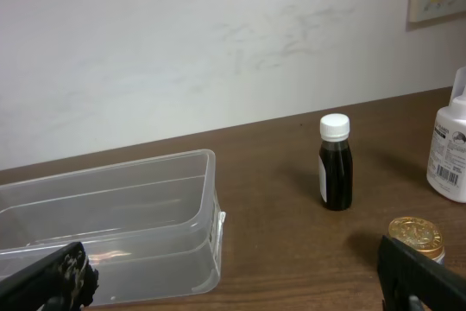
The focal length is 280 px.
<question>If the dark bottle located at (336, 162) and the white bottle located at (461, 136) were accidentally swapped, on which side of the dark bottle located at (336, 162) would the white bottle located at (461, 136) then be, right or left?</question>
<answer>left</answer>
<question>If the image is cropped to the columns between its left edge and the white bottle located at (461, 136)'s center, is the dark bottle located at (336, 162)'s center inside the crop?</question>
<answer>yes</answer>
